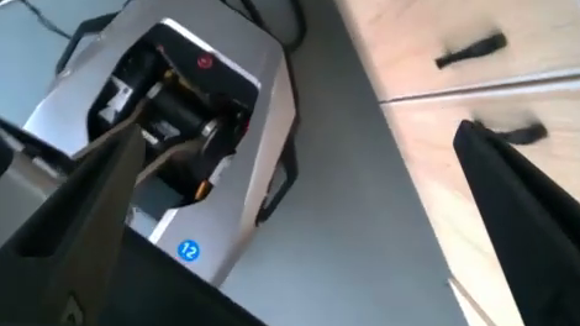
Under 520 millimeters from the camera, the spot at pixel (300, 309)?
No.
Under 400 millimeters from the camera, the spot at pixel (291, 27)?
No.
Under 2500 millimeters from the camera, the spot at pixel (389, 211)?
Yes.
Under 400 millimeters from the camera, the spot at pixel (530, 56)?
Yes.
Under 2000 millimeters from the camera, the spot at pixel (325, 126)?
Yes.
Under 900 millimeters from the camera, the spot at pixel (459, 82)?
Yes.
